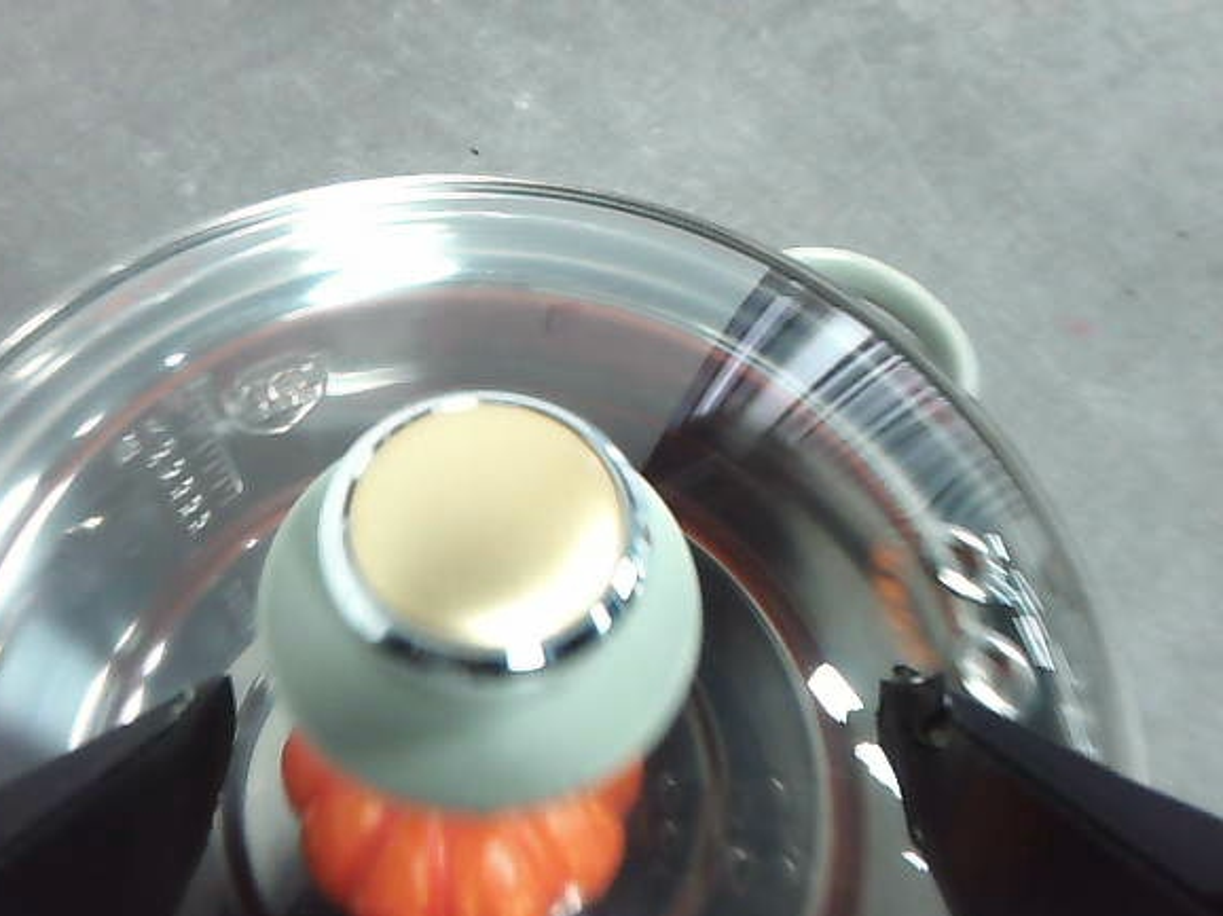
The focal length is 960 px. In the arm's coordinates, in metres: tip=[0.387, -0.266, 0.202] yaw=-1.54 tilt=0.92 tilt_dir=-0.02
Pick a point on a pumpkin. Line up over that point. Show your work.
Pumpkin: pixel (453, 870)
Going straight down, the gripper lands at: (555, 738)
Error right in the image ≈ -0.018 m
Error up in the image ≈ -0.003 m
Image right, in the arm's axes = (cos(yaw), sin(yaw)) = (cos(-1.54), sin(-1.54)) = (0.031, -1.000)
Image up, in the arm's axes = (-sin(yaw), cos(yaw)) = (1.000, 0.031)
Move = error right × image right + error up × image up = -0.018 × (0.031, -1.000) + (-0.003) × (1.000, 0.031) = (-0.004, 0.018) m
Goal = tip + move = (0.387, -0.266) + (-0.004, 0.018) = (0.383, -0.248) m
Length of the move = √((-0.004)² + 0.018²) = 0.018 m
Lined up to begin with (within 0.02 m)? 0.018 < 0.02, so yes
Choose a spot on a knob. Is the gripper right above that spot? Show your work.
Knob: pixel (481, 574)
Going straight down, the gripper lands at: (555, 738)
Error right in the image ≈ -0.011 m
Error up in the image ≈ 0.017 m
Image right, in the arm's axes = (cos(yaw), sin(yaw)) = (cos(-1.54), sin(-1.54)) = (0.031, -1.000)
Image up, in the arm's axes = (-sin(yaw), cos(yaw)) = (1.000, 0.031)
Move = error right × image right + error up × image up = -0.011 × (0.031, -1.000) + 0.017 × (1.000, 0.031) = (0.017, 0.012) m
Goal = tip + move = (0.387, -0.266) + (0.017, 0.012) = (0.404, -0.254) m
Length of the move = √(0.017² + 0.012²) = 0.021 m
Lined up (within 0.02 m)? 0.021 ≥ 0.02, so no
